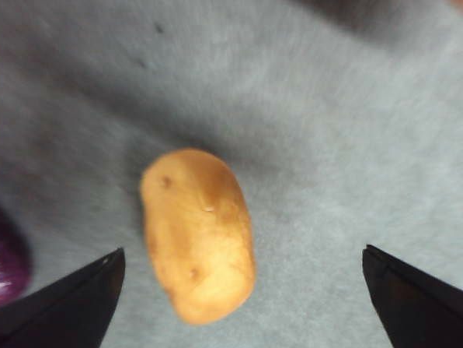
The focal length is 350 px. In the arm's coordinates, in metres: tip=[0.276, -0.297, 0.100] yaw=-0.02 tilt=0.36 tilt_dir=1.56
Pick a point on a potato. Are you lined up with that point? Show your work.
Potato: at (199, 233)
Where the gripper would land: (245, 238)
Error right in the image ≈ -0.022 m
Error up in the image ≈ 0.005 m
Image right, in the arm's axes = (cos(yaw), sin(yaw)) = (cos(-0.02), sin(-0.02)) = (1.000, -0.020)
Image up, in the arm's axes = (-sin(yaw), cos(yaw)) = (0.020, 1.000)
Move = error right * image right + error up * image up = -0.022 * (1.000, -0.020) + 0.005 * (0.020, 1.000) = (-0.022, 0.005) m
Target = tip + move = (0.276, -0.297) + (-0.022, 0.005) = (0.254, -0.292) m
Length of the move = sqrt((-0.022)^2 + 0.005^2) = 0.023 m
Lined up (within 0.02 m)? 0.023 >= 0.02, so no
